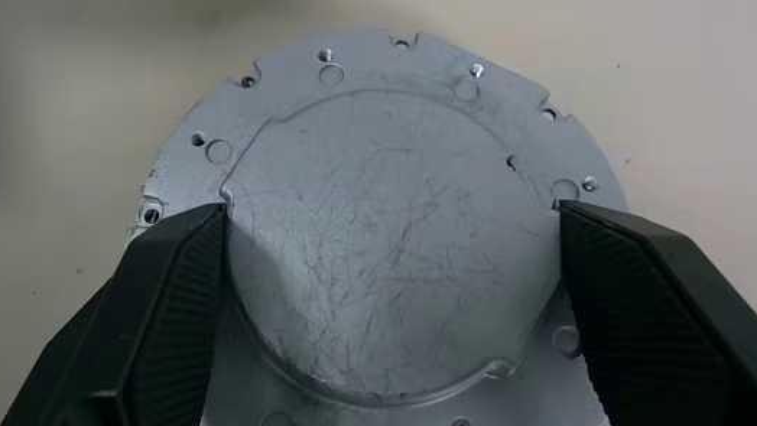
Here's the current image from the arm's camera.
In this picture, how far from the camera is the central hub located at [393, 247], in millimeters? Number only.
=> 93
Would you mind estimating how wide the central hub located at [393, 247] is, in millimeters? Number only.
=> 55
